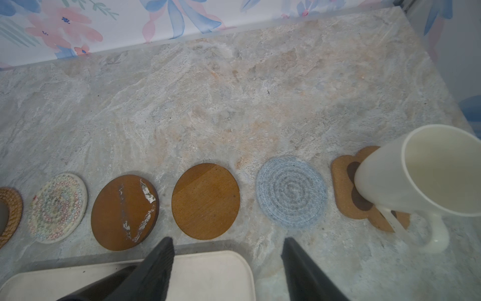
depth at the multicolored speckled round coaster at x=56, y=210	11.3 inches
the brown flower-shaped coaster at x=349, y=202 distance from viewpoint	9.8 inches
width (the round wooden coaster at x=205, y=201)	4.2 inches
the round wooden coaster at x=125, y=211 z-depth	10.6 inches
